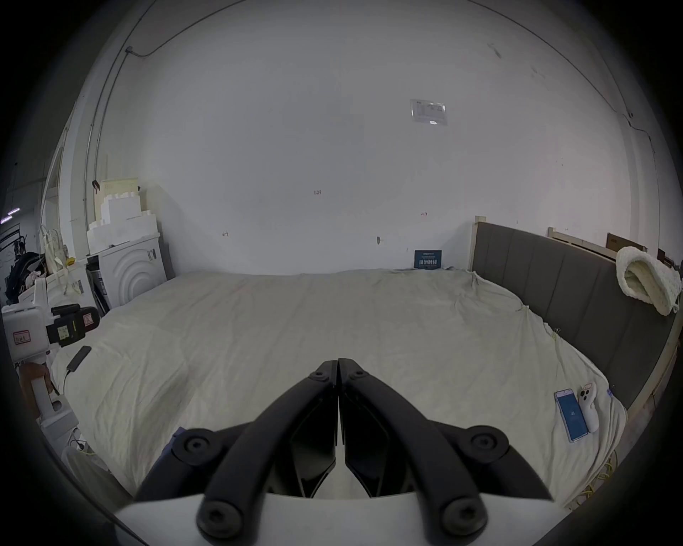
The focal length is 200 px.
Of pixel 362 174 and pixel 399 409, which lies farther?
pixel 362 174

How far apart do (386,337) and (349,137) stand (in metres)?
1.04

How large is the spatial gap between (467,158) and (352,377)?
1373mm

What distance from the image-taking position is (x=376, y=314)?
2.272 ft

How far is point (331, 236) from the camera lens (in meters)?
1.16

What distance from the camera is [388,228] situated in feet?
3.71

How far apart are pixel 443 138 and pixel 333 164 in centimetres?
68.2

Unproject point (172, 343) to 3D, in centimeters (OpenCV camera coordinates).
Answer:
(-57.3, 23.6, 49.9)

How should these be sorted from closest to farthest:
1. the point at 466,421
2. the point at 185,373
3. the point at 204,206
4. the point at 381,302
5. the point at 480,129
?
1. the point at 466,421
2. the point at 185,373
3. the point at 381,302
4. the point at 480,129
5. the point at 204,206

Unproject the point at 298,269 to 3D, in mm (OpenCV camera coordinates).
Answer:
(-271, -24, 1236)

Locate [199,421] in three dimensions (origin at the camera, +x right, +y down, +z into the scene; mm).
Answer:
(-302, 312, 279)

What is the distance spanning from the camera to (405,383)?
0.40 meters

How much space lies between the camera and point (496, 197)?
3.296ft

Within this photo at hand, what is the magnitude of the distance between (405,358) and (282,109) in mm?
1382

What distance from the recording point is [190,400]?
12.65 inches

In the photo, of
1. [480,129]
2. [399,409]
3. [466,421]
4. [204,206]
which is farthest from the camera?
[204,206]

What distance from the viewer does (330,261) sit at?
1209mm

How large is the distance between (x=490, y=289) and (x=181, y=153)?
2091 mm

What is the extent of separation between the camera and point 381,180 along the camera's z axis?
1042mm

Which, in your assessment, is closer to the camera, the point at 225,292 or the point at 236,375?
the point at 236,375

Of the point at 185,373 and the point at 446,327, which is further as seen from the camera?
the point at 446,327

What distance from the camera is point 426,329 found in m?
0.58

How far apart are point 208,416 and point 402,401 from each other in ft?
1.52
